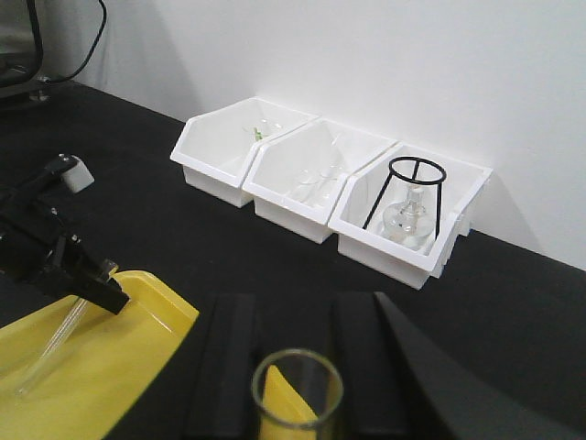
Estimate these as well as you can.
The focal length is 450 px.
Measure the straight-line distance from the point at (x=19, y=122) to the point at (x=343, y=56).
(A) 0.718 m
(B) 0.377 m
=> A
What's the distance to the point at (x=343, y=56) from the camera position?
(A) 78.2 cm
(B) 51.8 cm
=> A
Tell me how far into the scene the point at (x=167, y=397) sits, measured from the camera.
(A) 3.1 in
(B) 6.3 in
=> A
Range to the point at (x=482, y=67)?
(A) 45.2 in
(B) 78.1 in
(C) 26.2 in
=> C
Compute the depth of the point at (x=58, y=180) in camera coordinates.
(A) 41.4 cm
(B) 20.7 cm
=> A
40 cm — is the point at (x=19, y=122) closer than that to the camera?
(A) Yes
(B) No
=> B
